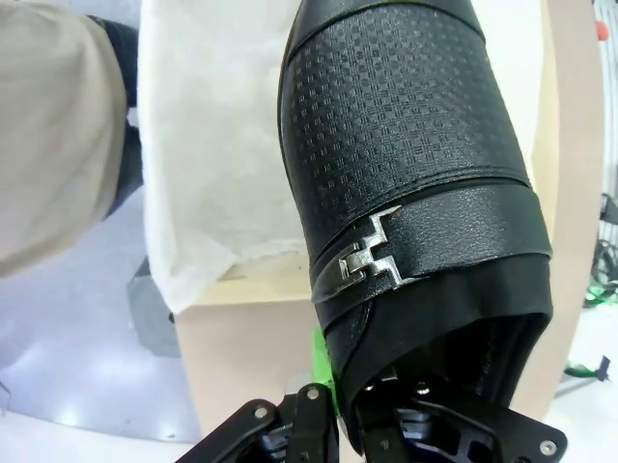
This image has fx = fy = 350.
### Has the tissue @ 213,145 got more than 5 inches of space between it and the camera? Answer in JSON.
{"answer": true}

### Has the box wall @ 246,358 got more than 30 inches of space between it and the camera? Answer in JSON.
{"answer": false}

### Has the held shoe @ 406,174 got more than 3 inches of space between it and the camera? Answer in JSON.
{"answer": true}

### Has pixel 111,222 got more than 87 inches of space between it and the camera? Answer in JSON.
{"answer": false}

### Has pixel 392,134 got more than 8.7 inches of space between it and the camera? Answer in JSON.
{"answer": false}

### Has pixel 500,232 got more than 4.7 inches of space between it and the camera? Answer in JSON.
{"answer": false}

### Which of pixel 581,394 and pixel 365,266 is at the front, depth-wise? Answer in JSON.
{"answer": "pixel 365,266"}

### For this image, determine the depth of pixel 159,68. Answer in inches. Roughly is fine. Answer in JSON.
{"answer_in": 9}

